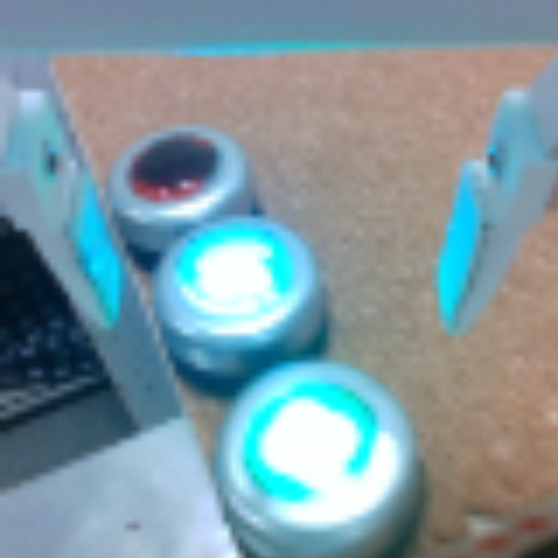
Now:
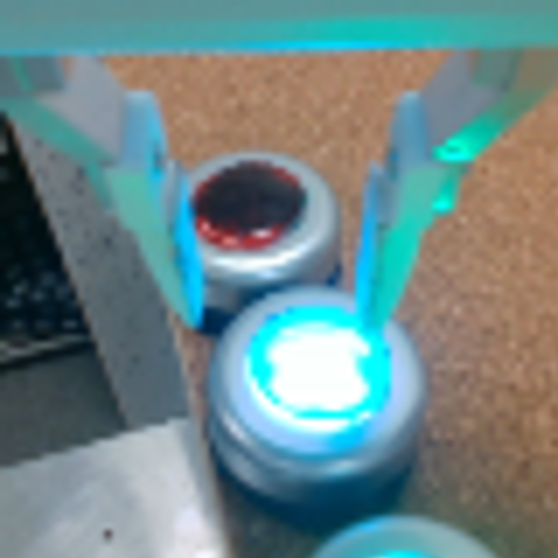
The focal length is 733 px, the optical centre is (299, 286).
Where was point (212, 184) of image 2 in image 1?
[145, 155]
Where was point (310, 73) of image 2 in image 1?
[231, 67]
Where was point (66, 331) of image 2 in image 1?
[83, 372]
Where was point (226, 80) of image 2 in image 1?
[162, 83]
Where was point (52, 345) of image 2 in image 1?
[71, 387]
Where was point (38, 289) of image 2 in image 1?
[51, 336]
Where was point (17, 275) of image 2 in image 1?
[30, 325]
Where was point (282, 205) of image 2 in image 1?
[200, 163]
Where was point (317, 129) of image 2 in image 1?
[240, 110]
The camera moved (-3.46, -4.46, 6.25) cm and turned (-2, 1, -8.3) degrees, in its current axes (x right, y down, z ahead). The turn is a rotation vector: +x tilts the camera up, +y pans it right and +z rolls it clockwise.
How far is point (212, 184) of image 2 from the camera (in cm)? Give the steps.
Match in image 1: (145, 155)
Lens distortion: small
With the camera's turn undone = (145, 155) rotated by (2, -1, 8.3) degrees = (153, 106)
Shift in y = 106 − 184 = -78 px
Pixels from centre = 106 − 286 = -180 px
Depth = (focal length × move down − pixels from centre × move ahead) ÷ shift = (733 × (-4.46) − (-180) × 6.25) ÷ (-78) = (-3269.18 − (-1125)) ÷ (-78) = -2144.18 ÷ (-78) = 27.5 cm
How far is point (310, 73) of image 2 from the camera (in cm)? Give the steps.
Match in image 1: (231, 67)
Lens distortion: small
With the camera's turn undone = (231, 67) rotated by (2, -1, 8.3) degrees = (252, 30)
Shift in x = 252 − 310 = -58 px
Pixels from centre = 252 − 299 = -47 px
Depth = (focal length × move right − pixels from centre × move ahead) ÷ shift = (733 × (-3.46) − (-47) × 6.25) ÷ (-58) = (-2536.18 − (-293.75)) ÷ (-58) = -2242.43 ÷ (-58) = 38.7 cm
